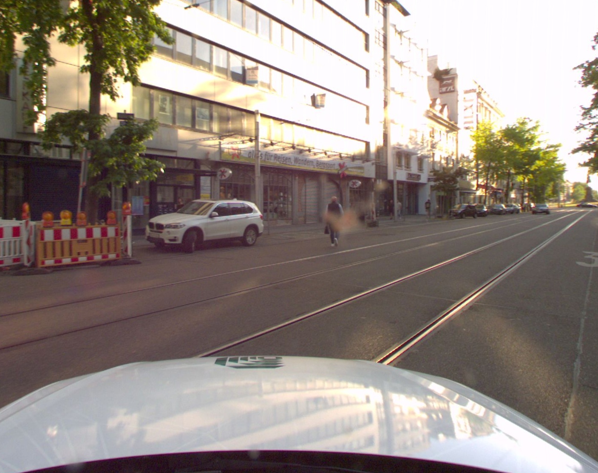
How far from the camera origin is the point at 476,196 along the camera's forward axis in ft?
228

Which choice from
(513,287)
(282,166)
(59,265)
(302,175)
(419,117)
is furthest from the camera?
(419,117)

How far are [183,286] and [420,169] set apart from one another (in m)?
43.2

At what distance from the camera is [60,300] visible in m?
6.50

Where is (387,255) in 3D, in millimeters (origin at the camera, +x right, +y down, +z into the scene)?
(2718, 568, 13891)

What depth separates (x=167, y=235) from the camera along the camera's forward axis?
509 inches

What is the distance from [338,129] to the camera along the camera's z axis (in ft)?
103

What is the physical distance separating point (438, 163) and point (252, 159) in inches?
1389

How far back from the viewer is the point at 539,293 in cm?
799

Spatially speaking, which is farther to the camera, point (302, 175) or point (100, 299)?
point (302, 175)

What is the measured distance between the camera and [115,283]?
8220 mm

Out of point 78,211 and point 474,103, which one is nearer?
point 78,211

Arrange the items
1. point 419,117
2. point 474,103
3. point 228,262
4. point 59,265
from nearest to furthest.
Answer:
point 59,265, point 228,262, point 419,117, point 474,103

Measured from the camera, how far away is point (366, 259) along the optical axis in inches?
484

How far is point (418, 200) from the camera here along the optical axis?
49415 millimetres

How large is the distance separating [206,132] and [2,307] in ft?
53.2

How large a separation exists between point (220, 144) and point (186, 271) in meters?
12.4

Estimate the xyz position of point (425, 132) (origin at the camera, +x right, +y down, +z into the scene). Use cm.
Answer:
(1387, -1171, 4809)

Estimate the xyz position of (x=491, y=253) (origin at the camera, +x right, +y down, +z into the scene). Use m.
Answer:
(5.95, 0.47, 14.12)

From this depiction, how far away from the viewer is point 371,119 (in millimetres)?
35863

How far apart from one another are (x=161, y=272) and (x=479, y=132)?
177 feet

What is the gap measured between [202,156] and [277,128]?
30.1 feet

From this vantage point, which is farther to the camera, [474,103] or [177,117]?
[474,103]
